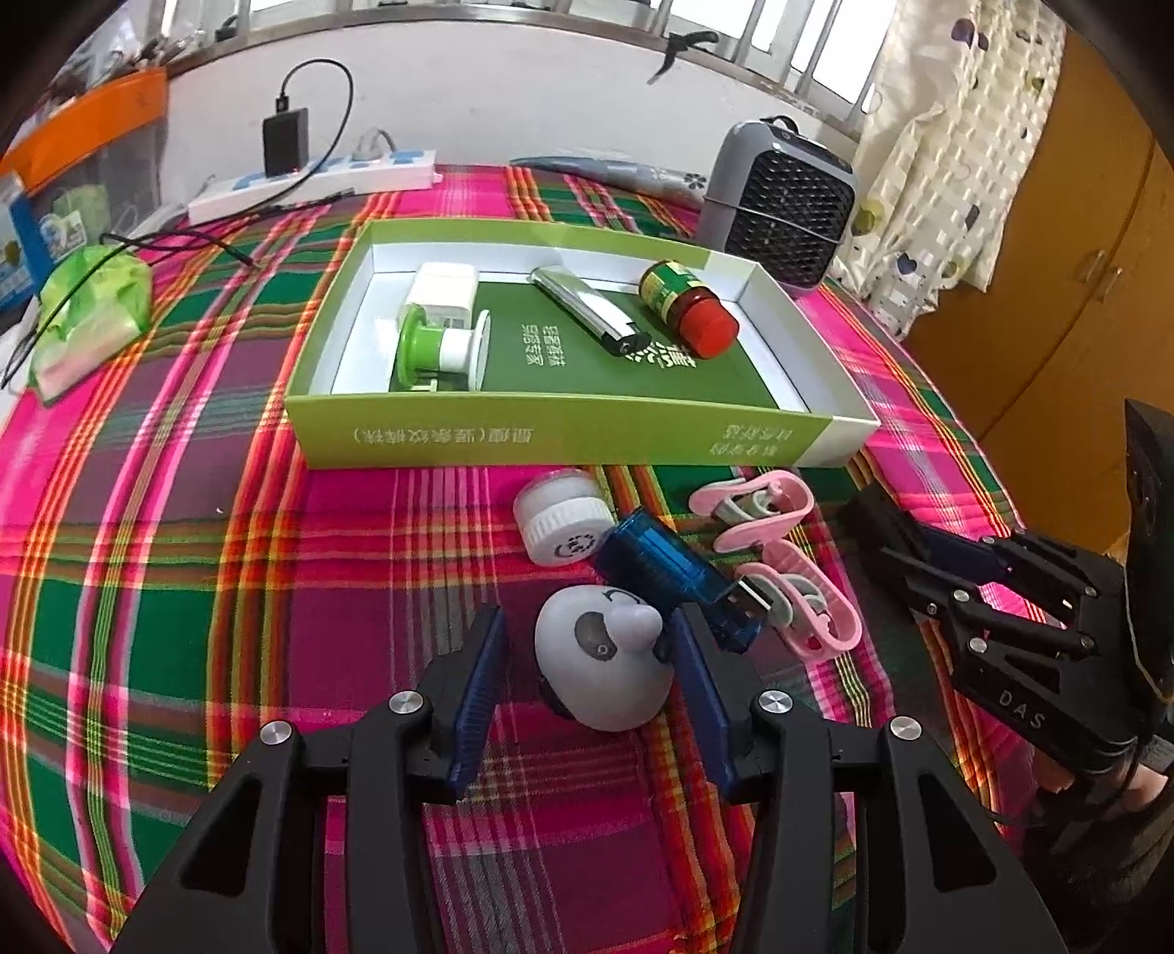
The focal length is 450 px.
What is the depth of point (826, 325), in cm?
31.4
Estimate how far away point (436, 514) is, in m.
0.143
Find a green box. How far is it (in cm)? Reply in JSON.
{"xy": [780, 362], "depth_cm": 24.4}
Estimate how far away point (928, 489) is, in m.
0.218
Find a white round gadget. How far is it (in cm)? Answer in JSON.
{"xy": [564, 518], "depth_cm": 12.3}
